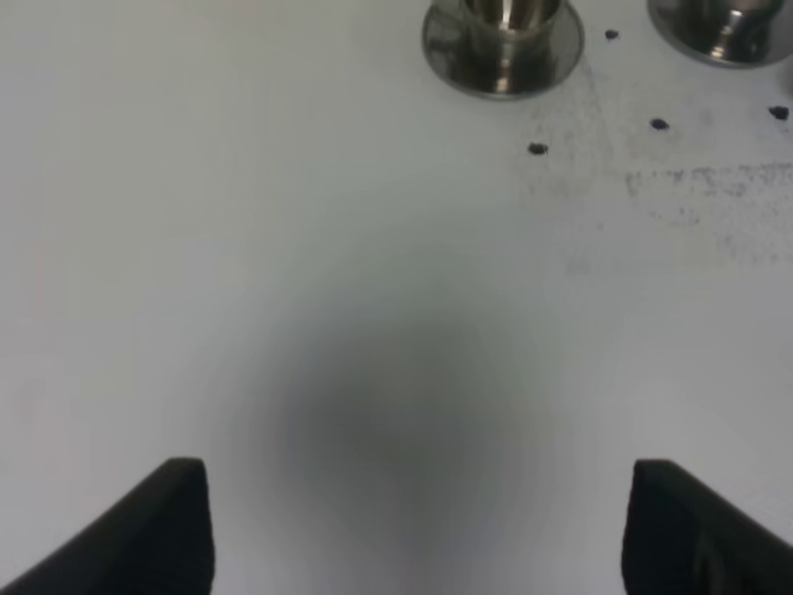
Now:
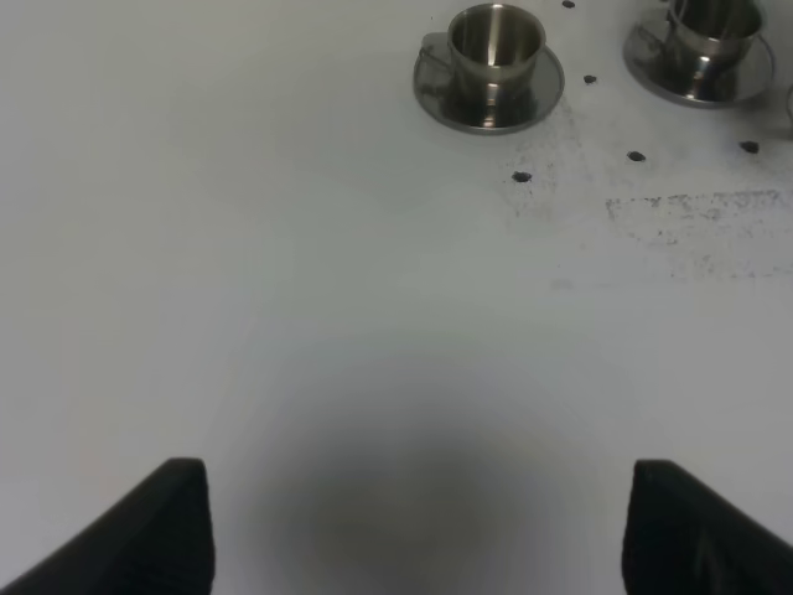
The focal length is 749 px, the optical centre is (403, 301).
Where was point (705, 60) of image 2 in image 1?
[737, 14]
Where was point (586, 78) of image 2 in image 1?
[608, 33]
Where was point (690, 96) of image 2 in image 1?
[717, 54]
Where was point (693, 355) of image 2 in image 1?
[711, 345]
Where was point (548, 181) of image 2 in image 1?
[565, 153]
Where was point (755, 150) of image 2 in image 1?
[784, 117]
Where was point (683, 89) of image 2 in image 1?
[709, 45]
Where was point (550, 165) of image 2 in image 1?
[568, 135]
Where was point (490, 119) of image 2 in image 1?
[503, 82]
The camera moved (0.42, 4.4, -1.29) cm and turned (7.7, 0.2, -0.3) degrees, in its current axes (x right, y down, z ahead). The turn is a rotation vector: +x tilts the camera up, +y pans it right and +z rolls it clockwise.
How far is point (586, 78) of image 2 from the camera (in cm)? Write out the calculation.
In image 1: (608, 33)
Lens distortion: small
With the camera's turn undone = (608, 33) rotated by (-7.7, -0.2, 0.3) degrees = (599, 143)
Parallax in y = 143 - 78 = 65 px
Pixels from centre = 143 - 301 = -158 px
Depth = (focal length * move down - pixels from centre * move ahead) / parallax = (749 * 4.4 - (-158) * (-1.29)) / 65 = (3295.6 - 203.82) / 65 = 3091.78 / 65 = 47.6 cm
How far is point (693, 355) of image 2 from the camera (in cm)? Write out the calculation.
In image 1: (711, 345)
Lens distortion: small
With the camera's turn undone = (711, 345) rotated by (-7.7, -0.2, 0.3) degrees = (713, 449)
Parallax in y = 449 - 355 = 94 px
Pixels from centre = 449 - 301 = 148 px
Depth = (focal length * move down - pixels from centre * move ahead) / parallax = (749 * 4.4 - 148 * (-1.29)) / 94 = (3295.6 - (-190.92)) / 94 = 3486.52 / 94 = 37.1 cm
